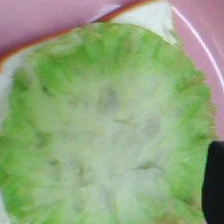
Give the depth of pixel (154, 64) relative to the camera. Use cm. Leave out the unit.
21.8

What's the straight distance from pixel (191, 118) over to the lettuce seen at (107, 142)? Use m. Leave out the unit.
0.046

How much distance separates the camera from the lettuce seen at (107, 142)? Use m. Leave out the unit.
0.208

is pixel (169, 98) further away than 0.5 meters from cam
no

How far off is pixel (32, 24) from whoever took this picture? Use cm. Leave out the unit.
21.5

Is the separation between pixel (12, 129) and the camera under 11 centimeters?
no

